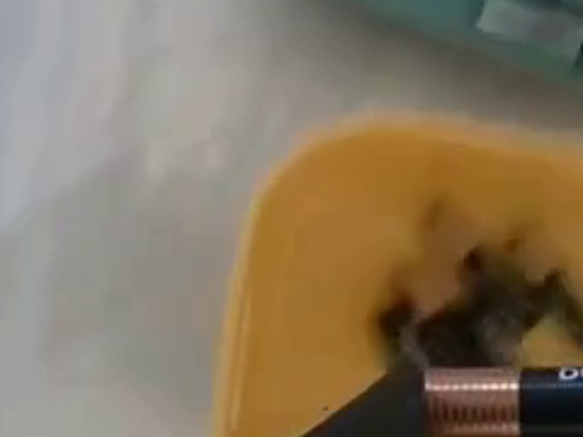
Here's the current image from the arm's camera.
How far apart, point to point, are point [91, 285] and point [295, 345] in cm? Number only.
5.3
How far is point [295, 345] from where the picture was taken in cm? Number only.
21.8
At what distance from the camera does point [200, 112] appear in cm? Number only.
21.6
is point [416, 151] further away than 31cm from cam
Answer yes or no.
No
